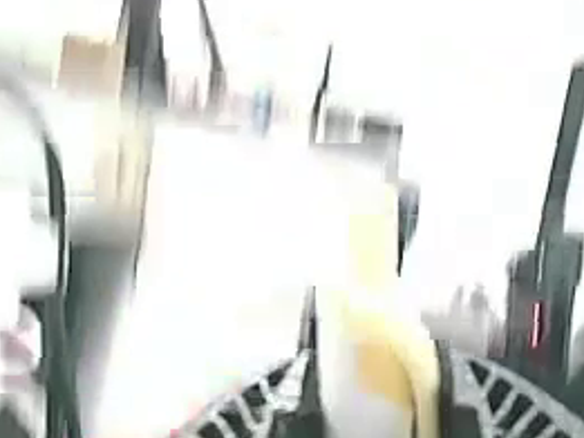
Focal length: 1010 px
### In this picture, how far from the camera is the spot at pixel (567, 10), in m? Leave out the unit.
1.899

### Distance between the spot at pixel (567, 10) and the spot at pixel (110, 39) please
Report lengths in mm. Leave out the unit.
981

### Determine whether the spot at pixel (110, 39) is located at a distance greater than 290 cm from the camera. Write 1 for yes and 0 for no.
0

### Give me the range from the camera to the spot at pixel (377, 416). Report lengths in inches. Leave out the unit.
5.0

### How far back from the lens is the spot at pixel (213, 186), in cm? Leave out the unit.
220.3

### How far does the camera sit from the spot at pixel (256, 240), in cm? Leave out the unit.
216.5

